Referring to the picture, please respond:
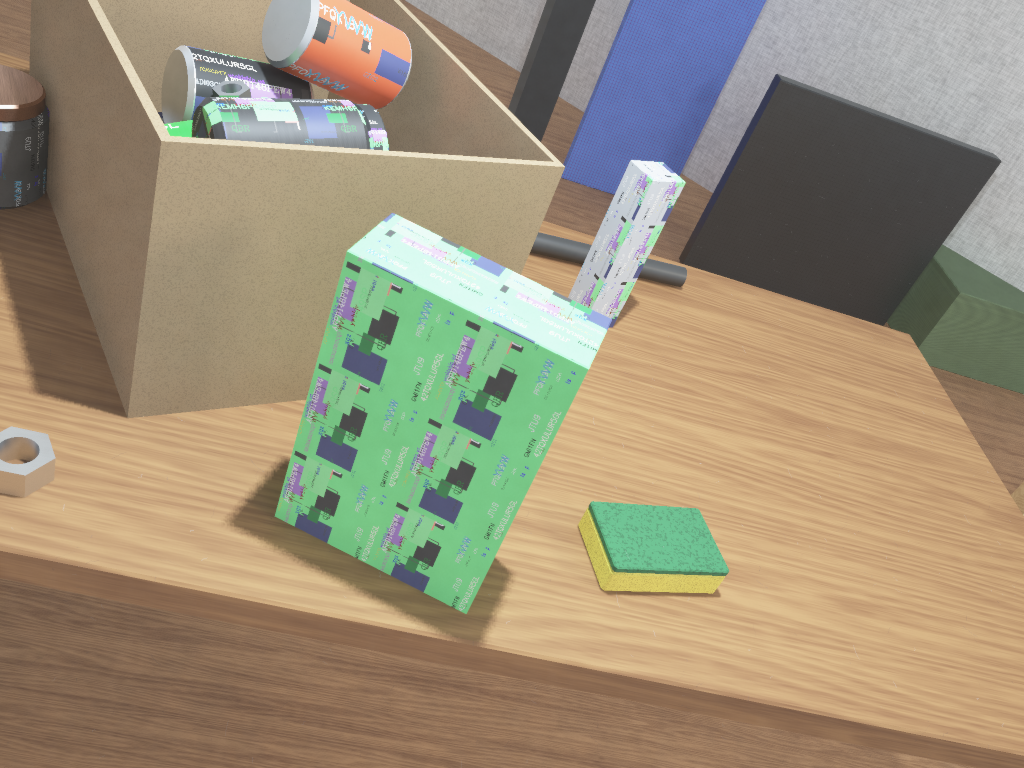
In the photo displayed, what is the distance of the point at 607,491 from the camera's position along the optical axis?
771mm

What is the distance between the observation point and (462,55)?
14.343 feet

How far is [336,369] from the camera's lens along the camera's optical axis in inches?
21.53

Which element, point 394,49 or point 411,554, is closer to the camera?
point 411,554

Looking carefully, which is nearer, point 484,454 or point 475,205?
point 484,454

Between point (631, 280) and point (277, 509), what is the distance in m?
0.468

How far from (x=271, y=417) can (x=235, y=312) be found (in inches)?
3.96

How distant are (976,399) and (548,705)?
2.401 metres

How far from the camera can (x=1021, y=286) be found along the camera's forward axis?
3.492m

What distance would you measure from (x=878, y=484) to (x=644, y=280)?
0.354 meters

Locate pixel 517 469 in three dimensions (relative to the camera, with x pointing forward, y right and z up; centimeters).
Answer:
(54.4, 0.3, -5.1)

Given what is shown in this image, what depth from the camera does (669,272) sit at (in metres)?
1.088

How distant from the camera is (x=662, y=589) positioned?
0.696 meters

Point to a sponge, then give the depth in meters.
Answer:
(651,548), 0.692 meters

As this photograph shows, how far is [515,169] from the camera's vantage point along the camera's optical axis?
2.221 feet

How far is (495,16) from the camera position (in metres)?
4.448

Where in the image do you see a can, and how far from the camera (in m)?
[338,49], 0.747 m

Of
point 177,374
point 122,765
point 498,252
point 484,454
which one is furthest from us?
point 122,765

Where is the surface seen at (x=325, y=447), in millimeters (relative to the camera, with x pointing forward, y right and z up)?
(582, -119, -40)
